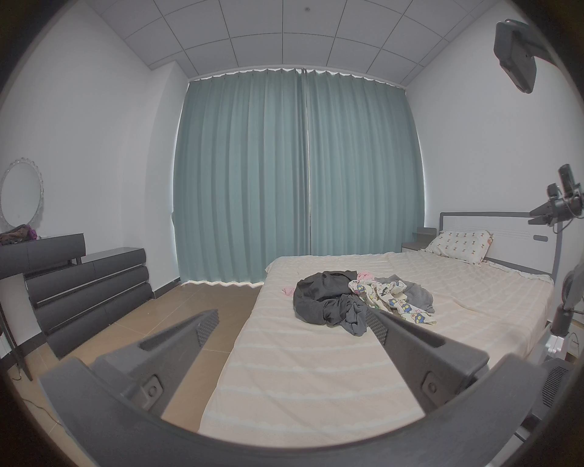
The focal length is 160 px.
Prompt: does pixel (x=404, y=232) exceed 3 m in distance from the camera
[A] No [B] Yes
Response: [A] No

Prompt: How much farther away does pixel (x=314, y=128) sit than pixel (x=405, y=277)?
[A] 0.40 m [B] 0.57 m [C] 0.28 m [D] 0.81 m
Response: [D] 0.81 m

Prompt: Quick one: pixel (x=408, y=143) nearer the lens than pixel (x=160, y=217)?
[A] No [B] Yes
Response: [A] No

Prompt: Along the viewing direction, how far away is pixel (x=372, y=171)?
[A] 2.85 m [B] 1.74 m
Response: [B] 1.74 m

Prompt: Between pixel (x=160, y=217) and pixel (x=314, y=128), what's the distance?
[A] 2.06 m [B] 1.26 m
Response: [A] 2.06 m

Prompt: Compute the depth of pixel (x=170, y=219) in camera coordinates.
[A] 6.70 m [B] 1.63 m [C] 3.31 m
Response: [B] 1.63 m

